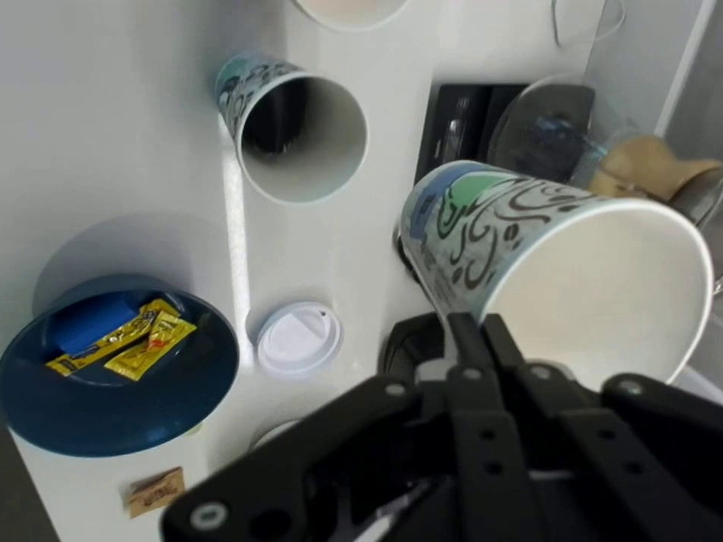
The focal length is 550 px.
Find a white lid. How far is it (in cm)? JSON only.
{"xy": [299, 338], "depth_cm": 59.2}
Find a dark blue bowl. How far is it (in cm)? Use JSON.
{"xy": [112, 422], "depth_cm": 47.7}
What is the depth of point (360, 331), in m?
0.644
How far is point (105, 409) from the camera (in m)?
0.482
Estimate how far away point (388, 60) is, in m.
0.469
